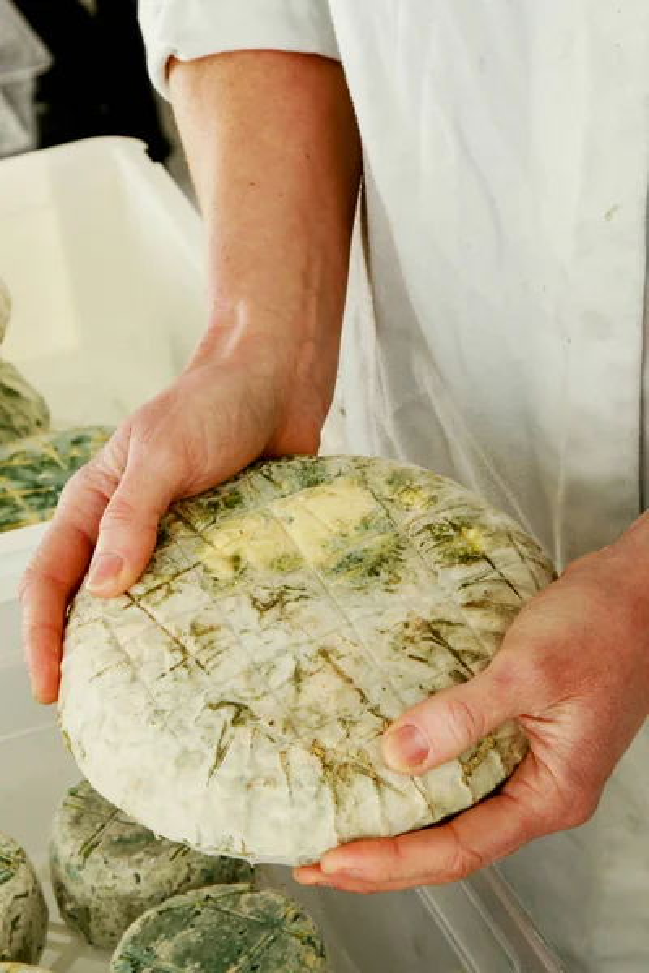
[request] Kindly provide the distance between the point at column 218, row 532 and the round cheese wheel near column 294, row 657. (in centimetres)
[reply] 8.7
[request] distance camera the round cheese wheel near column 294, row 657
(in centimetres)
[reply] 76.9
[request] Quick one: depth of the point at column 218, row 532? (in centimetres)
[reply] 83.0
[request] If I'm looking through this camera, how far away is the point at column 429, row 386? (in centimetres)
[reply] 100.0
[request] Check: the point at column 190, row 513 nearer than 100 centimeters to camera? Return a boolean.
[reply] true
